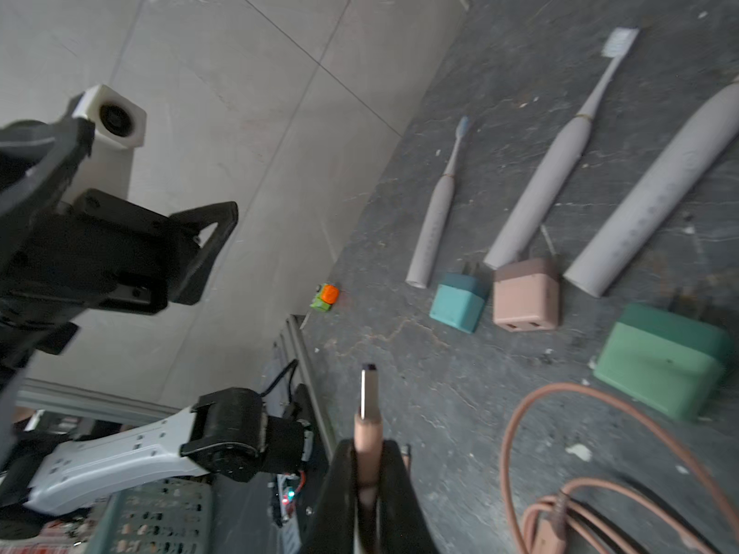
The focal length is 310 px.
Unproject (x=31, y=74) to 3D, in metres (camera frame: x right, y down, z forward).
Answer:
(-0.472, -0.265, 0.434)

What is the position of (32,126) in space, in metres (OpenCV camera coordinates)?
(-0.162, -0.067, 0.150)

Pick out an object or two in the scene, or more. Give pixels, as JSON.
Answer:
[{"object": "pink cable plug", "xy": [369, 408]}]

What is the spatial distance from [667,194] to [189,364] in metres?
0.770

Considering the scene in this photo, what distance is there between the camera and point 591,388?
0.183m

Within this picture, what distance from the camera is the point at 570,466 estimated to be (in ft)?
0.611

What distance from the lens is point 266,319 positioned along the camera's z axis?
692mm

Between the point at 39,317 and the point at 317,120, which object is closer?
the point at 39,317

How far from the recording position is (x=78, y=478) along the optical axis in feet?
1.054

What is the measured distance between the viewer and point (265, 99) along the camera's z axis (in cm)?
54.9

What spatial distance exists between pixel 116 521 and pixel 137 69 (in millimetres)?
675

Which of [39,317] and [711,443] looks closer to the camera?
[711,443]

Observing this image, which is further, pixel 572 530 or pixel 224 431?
pixel 224 431

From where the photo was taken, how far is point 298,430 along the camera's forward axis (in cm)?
41.1

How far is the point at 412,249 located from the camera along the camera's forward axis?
0.404 m

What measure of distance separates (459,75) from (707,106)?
1.169ft

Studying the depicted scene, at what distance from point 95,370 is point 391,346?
0.606m

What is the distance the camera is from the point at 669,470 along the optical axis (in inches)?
6.01
